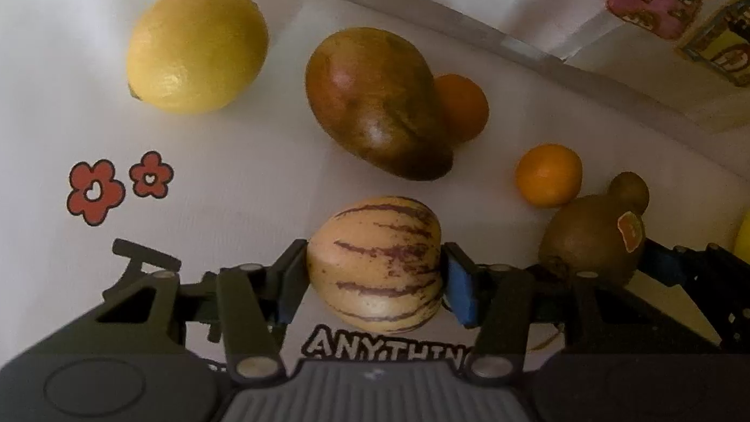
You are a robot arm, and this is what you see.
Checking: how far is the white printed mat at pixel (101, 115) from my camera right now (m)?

approx. 0.159 m

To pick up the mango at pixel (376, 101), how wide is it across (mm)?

approx. 49 mm

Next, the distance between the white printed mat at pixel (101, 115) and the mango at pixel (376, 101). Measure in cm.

approx. 13.3 cm

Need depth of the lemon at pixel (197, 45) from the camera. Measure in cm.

approx. 13.5 cm

